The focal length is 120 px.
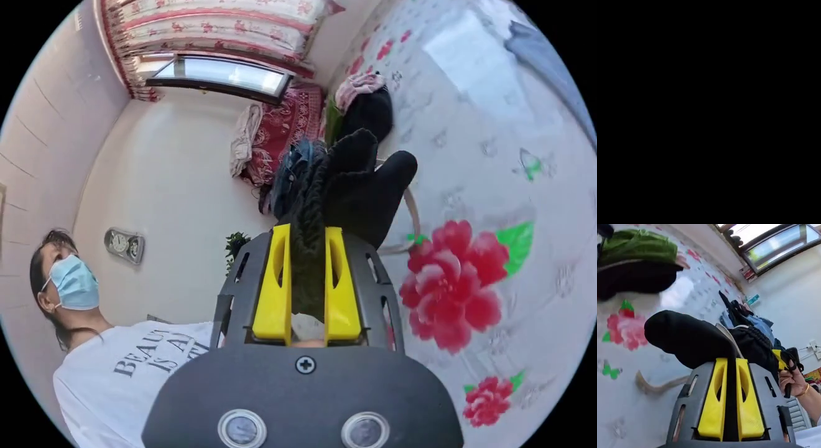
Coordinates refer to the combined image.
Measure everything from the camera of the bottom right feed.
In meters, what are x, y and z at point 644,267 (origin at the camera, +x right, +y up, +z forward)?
(-0.192, 0.203, 0.316)

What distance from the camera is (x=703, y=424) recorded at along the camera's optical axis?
58 millimetres

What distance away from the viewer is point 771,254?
175.3cm

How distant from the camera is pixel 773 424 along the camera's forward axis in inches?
1.97

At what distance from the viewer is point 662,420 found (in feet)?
0.930

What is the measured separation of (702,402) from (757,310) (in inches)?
85.85

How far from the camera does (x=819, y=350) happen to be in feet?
4.334

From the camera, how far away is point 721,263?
176.0 cm

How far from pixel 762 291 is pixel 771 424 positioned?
2.299 metres

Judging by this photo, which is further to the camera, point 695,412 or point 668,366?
point 668,366

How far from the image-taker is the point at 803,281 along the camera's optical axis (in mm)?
1530

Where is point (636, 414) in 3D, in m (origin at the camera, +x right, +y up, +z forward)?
(-0.198, -0.184, 0.250)

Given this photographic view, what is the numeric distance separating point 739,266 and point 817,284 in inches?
51.72

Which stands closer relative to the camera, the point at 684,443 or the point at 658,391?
the point at 684,443

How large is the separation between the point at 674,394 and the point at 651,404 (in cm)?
8.3

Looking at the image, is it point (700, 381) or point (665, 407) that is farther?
point (665, 407)

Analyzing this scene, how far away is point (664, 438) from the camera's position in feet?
0.823
